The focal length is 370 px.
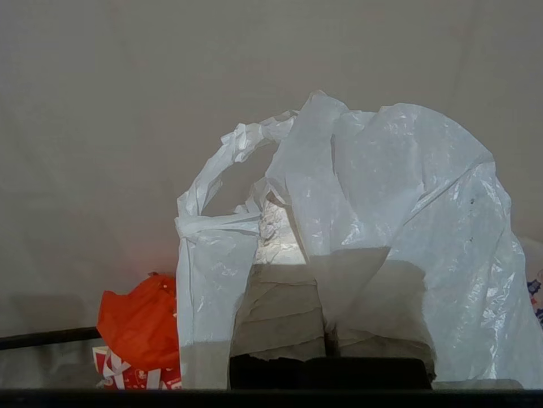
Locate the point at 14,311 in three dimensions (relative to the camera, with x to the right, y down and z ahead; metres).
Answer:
(-0.657, 0.275, 0.939)

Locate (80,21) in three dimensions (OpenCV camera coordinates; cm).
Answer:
(-26.1, -24.8, 50.0)

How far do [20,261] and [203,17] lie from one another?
673 millimetres

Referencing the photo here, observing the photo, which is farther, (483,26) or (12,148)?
(12,148)

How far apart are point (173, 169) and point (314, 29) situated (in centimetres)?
34.0

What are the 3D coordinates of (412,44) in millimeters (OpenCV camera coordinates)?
(214, -243, 552)

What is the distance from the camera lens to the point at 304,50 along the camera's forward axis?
54.7cm

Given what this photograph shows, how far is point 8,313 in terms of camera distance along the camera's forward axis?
0.944 metres

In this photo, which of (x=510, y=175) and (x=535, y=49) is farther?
(x=510, y=175)

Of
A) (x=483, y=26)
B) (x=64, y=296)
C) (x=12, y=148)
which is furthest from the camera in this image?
(x=64, y=296)

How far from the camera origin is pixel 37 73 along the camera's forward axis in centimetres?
54.2

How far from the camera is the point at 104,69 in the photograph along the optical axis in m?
0.546

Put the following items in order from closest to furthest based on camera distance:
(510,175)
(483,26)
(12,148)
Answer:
(483,26) → (12,148) → (510,175)

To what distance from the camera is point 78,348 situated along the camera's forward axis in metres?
1.017

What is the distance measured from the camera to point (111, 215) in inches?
29.16

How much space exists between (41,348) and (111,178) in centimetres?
66.8

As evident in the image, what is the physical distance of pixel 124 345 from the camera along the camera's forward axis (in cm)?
71.2

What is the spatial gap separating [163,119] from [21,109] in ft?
0.707

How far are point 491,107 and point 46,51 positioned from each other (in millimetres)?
721

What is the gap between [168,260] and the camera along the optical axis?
84.7 centimetres

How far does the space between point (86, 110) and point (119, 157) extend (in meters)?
0.095

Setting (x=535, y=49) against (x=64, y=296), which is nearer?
(x=535, y=49)

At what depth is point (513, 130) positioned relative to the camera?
67.3 cm
